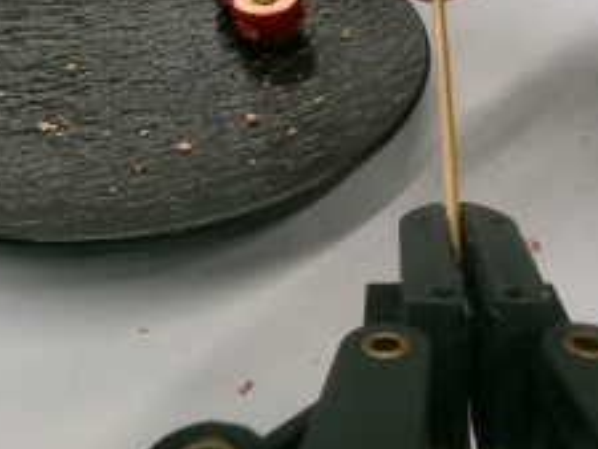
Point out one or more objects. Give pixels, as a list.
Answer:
- skewer [445,99]

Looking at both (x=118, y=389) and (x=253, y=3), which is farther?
(x=253, y=3)

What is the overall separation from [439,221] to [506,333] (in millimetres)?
32

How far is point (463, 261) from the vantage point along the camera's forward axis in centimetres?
9.4

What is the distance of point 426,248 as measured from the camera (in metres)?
0.091

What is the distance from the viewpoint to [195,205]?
0.171 metres

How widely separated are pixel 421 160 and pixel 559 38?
119 mm

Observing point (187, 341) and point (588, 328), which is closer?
point (588, 328)

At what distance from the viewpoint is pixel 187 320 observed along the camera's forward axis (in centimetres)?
16.8

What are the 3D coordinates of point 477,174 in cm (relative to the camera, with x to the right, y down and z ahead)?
(6.5, -1.8, 20.3)

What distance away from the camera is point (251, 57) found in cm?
24.2

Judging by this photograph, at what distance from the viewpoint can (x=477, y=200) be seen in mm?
193

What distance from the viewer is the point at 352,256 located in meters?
0.180

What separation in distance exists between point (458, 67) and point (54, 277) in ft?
0.587

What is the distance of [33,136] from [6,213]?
0.153 feet

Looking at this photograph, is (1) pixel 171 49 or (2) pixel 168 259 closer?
(2) pixel 168 259

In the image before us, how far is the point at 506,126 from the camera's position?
220 millimetres

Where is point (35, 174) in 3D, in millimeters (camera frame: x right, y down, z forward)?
(-80, -16, 192)
